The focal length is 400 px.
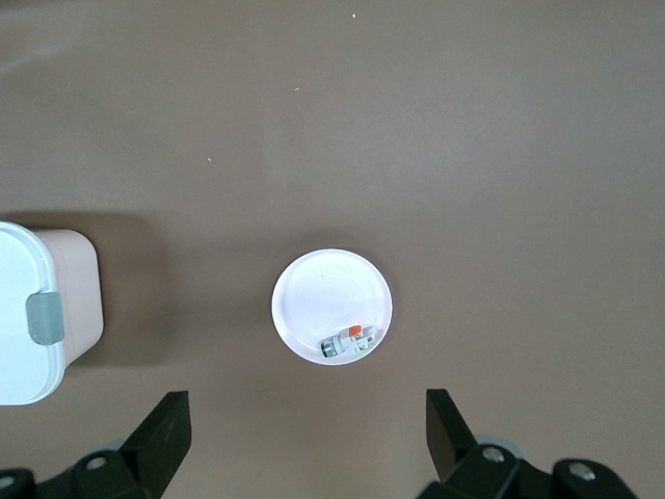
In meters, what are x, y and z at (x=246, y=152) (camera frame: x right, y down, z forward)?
(-0.133, -0.149, 0.604)

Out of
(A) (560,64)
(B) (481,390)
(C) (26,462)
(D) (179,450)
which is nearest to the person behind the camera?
(D) (179,450)

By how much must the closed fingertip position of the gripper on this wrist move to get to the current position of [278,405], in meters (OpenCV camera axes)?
(-0.082, 0.197, 0.501)

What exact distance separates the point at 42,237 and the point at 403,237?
495mm

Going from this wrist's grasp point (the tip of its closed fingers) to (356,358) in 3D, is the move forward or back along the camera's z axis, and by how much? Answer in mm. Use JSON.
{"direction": "forward", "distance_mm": 461}

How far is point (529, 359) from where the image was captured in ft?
2.077

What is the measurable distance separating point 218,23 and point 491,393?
0.703 metres

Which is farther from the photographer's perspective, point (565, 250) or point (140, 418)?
point (140, 418)

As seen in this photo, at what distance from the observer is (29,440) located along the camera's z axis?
0.695m

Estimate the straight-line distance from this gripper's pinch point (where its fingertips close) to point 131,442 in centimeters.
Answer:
6.8

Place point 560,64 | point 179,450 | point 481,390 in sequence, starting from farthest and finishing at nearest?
point 481,390, point 560,64, point 179,450

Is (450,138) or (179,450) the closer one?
(179,450)

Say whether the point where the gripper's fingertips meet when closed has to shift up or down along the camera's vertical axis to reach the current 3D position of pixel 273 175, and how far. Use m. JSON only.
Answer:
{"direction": "up", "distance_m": 0.175}

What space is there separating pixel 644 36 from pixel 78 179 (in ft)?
2.796

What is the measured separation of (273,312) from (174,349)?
187 mm

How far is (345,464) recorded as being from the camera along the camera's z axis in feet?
2.217

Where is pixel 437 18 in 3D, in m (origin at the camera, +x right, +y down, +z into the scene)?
(0.145, -0.329, 0.563)

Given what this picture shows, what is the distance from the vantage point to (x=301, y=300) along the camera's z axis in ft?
2.073

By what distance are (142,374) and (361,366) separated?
0.364 metres

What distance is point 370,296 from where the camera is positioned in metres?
0.625

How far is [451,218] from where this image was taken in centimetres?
60.5

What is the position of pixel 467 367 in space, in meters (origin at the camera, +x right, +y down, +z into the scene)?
(0.211, 0.186, 0.640)

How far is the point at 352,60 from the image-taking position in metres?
0.577

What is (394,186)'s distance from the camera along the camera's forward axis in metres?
0.602

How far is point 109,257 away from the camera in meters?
0.638

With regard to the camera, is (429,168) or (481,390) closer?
(429,168)

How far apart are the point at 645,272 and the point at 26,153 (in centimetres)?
96.8
